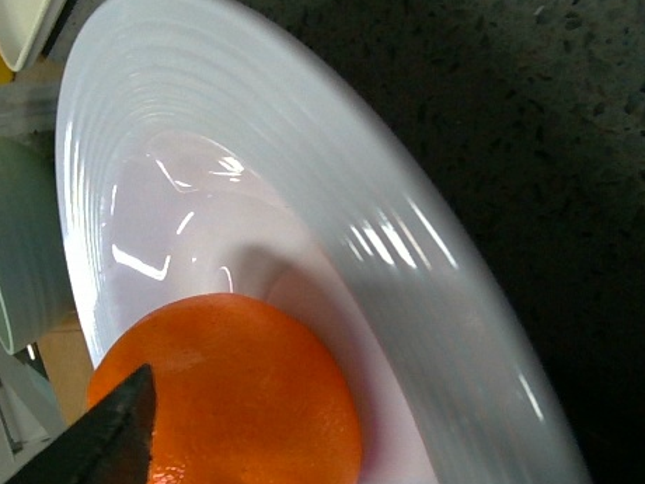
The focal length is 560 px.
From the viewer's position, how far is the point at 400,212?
71mm

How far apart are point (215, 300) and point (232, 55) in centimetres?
6.8

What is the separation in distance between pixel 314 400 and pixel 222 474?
0.084 feet

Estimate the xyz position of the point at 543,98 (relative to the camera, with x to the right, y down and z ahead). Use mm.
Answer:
(34, -22, 89)

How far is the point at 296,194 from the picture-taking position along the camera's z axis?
3.53 inches

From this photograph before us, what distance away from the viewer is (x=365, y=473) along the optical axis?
0.478 ft

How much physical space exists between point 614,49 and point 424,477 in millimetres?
95

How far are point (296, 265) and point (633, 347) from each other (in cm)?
7.9

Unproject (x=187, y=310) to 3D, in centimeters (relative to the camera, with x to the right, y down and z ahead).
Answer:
(-3.4, 1.7, 13.7)

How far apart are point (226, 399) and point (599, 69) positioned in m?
0.091

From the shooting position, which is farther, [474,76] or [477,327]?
[474,76]

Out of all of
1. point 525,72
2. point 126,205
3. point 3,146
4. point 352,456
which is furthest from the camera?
point 3,146

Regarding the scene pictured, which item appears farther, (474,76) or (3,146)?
(3,146)

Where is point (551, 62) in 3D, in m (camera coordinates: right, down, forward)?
(0.034, -0.027, 0.086)

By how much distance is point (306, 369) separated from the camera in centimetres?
12.9

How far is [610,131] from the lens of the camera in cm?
8.2

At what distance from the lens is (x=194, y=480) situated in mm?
113

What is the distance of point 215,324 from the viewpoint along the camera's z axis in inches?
5.18

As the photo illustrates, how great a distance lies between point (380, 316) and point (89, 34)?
10.5 cm

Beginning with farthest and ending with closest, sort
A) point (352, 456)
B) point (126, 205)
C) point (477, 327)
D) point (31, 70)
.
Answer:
point (31, 70)
point (126, 205)
point (352, 456)
point (477, 327)

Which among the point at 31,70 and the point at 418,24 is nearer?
the point at 418,24

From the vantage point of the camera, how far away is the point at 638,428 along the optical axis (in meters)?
0.084

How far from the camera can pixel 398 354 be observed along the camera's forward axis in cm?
8.1
